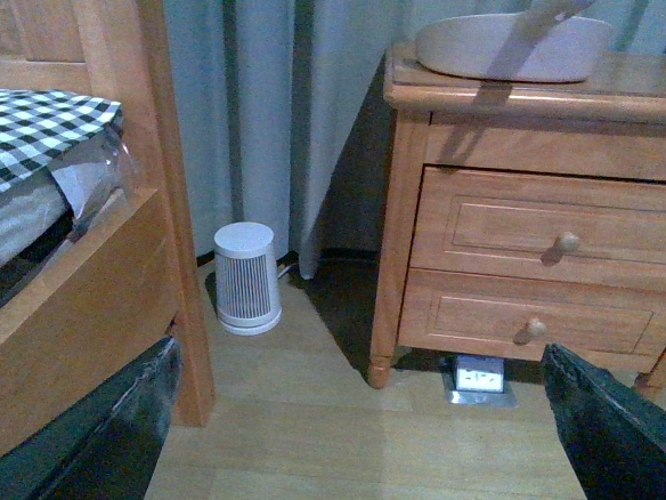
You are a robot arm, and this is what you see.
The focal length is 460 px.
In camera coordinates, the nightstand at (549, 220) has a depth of 22.1 in.
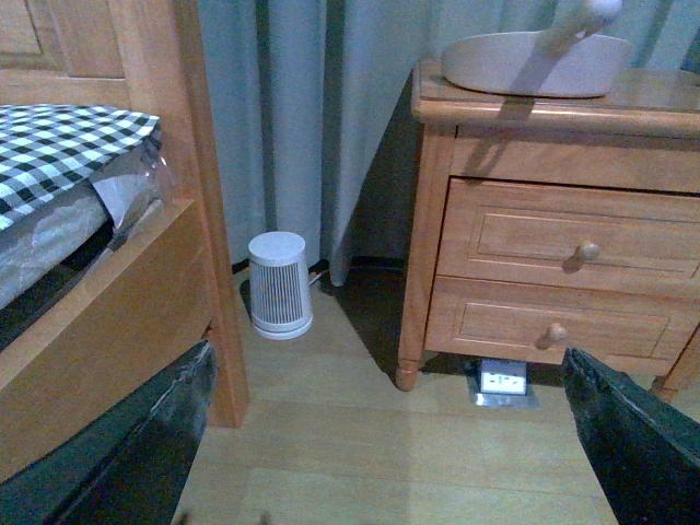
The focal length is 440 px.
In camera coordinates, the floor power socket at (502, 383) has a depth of 28.7 in.
